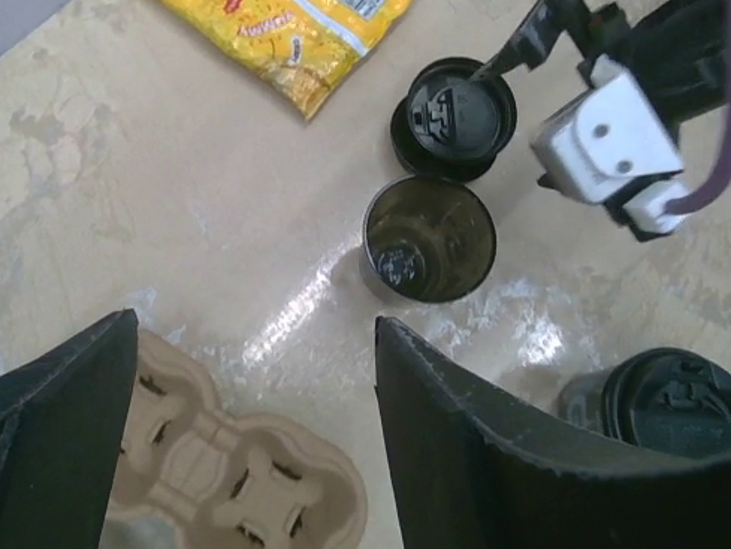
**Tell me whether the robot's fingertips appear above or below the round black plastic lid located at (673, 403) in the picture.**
above

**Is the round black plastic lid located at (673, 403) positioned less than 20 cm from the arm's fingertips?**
no

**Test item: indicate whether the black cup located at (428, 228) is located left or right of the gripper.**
right

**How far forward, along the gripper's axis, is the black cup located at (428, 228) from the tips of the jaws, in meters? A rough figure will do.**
0.22 m

